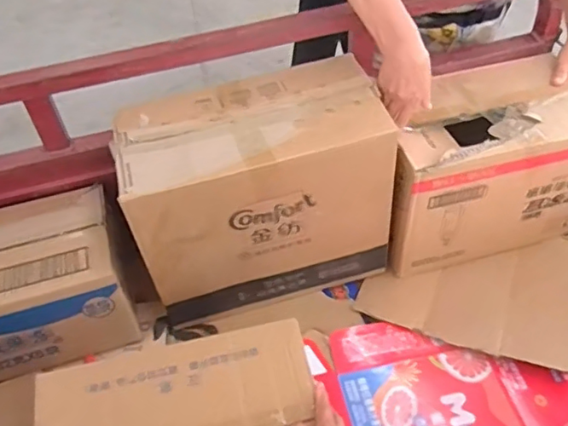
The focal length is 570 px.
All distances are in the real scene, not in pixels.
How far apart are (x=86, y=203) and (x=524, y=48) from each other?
88.5 cm

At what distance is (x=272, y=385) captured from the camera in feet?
2.425

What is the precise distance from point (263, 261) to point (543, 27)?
70.7cm

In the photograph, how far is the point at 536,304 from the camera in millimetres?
1040

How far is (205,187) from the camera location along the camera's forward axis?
823 millimetres

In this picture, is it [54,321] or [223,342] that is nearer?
[223,342]

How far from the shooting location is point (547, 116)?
3.306 ft

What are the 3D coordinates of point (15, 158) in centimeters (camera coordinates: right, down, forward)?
(-47.9, -9.8, 101.3)

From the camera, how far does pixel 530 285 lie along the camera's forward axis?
1074 millimetres

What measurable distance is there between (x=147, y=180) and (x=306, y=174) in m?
0.233

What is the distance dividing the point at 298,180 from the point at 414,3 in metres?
0.397

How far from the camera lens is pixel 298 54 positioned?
98.3 centimetres

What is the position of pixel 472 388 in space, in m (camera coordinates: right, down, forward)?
(0.309, 0.289, 0.931)

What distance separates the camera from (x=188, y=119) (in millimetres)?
905

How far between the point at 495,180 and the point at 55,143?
2.501 ft

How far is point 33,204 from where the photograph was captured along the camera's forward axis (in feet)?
3.464

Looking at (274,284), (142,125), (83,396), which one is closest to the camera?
(83,396)

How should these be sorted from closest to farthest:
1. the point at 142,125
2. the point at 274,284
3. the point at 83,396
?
the point at 83,396 < the point at 142,125 < the point at 274,284

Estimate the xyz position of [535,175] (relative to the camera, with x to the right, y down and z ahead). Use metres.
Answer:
(0.440, -0.065, 0.993)

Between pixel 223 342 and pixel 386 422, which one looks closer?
pixel 223 342

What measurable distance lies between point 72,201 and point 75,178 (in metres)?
0.044

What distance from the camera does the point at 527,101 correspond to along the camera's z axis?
1.021m

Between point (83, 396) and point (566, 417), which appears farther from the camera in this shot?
point (566, 417)
